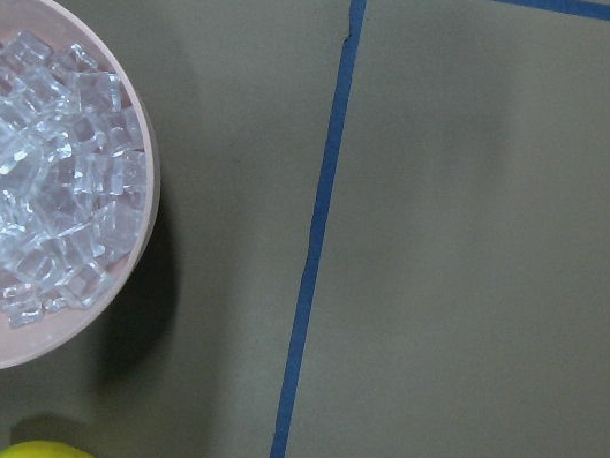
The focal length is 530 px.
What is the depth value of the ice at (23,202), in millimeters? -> Estimated at 309 millimeters.
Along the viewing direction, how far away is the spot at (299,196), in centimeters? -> It's roughly 36.4 centimeters from the lens.
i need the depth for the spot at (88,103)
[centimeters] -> It's 31.0 centimeters away.
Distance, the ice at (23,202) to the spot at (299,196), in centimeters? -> The distance is about 16.8 centimeters.
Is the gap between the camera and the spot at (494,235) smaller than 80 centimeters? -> yep
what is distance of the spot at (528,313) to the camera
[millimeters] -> 366 millimeters, roughly.
